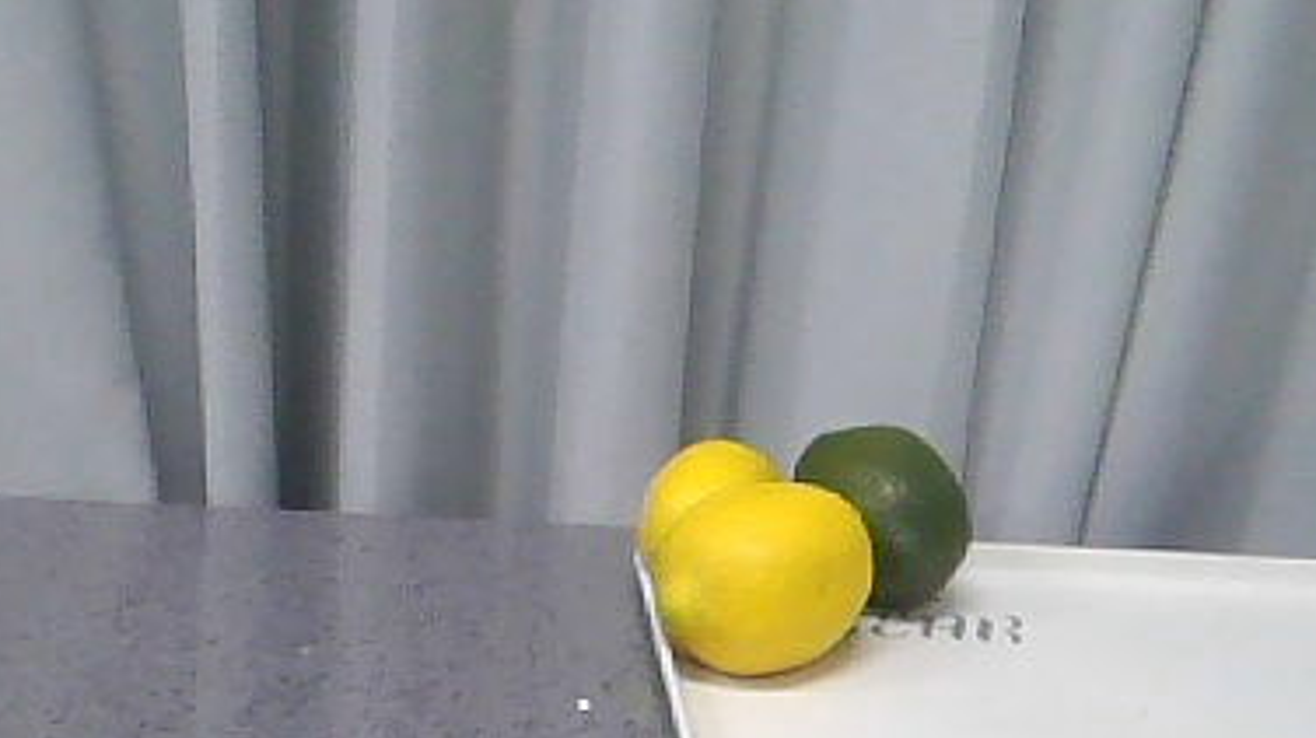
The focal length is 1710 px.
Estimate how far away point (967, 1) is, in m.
0.689
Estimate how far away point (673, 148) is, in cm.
70.6
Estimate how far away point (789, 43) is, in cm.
72.4
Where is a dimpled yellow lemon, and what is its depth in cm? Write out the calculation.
Position in the image: (764, 568)
Endpoints: (656, 594), (871, 563)
Span in the image = sqrt((871 - 656)^2 + (594 - 563)^2) = 217 px
Physical span: about 7.4 cm
Depth = focal length * physical span / span in the image = 1710 * 7.4 / 217 = 58.3 cm
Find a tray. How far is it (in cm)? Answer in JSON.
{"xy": [1191, 715], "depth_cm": 57.3}
